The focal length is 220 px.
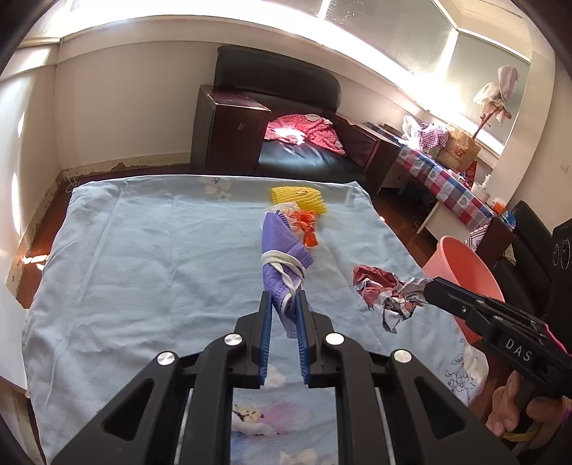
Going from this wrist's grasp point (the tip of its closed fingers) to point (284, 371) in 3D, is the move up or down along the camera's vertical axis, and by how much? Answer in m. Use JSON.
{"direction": "down", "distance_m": 0.073}

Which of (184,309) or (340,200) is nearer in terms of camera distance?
(184,309)

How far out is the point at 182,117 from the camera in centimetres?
105.6

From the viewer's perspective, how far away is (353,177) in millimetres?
953

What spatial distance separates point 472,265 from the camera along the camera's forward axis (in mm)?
364

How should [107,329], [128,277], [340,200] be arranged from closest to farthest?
[107,329], [128,277], [340,200]

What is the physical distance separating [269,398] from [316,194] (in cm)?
29.1

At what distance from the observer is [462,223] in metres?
1.124

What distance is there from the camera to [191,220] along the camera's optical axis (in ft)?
0.855

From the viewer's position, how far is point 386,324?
149 millimetres

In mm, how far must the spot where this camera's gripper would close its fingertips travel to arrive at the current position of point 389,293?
85

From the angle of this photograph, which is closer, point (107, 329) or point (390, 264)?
point (107, 329)

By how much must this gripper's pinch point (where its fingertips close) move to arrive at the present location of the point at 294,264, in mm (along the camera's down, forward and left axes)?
(-21, 12, -7)

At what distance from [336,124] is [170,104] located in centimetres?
96.4

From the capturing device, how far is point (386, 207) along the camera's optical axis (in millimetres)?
1628

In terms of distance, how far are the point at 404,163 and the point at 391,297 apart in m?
1.661

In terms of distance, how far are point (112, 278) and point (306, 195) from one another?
28.8cm

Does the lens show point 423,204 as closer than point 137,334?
No

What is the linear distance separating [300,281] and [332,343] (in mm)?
63

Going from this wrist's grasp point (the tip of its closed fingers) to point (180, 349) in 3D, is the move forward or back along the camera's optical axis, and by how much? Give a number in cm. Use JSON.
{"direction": "forward", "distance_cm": 2.1}

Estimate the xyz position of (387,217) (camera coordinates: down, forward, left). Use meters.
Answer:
(-0.193, 1.507, -0.767)

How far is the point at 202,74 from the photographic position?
90.0 cm

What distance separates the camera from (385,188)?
1.859 metres

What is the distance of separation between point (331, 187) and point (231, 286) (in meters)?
0.278

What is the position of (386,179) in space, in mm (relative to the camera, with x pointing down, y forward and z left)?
(-548, 1705, -881)

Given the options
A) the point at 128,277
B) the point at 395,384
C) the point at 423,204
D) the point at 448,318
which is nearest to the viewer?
the point at 395,384

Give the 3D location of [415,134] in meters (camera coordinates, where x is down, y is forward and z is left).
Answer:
(-0.902, 1.425, -1.088)
